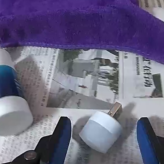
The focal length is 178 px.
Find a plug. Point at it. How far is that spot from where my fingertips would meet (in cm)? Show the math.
Where the fingertips would meet: at (105, 125), depth ~ 12.9 cm
Plug: at (100, 131), depth ~ 10.8 cm
Forward = object depth - fingertip depth = 10.8 - 12.9 = -2.1 cm
Right of the fingertips ~ -0.3 cm
Down from the fingertips ~ -0.2 cm
Straight-line distance = sqrt(forward**2 + right**2 + down**2) = sqrt((-2.1)**2 + (-0.3)**2 + (-0.2)**2) = 2.1 cm
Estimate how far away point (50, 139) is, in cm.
9.0
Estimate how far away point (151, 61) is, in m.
0.155
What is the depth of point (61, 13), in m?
0.148
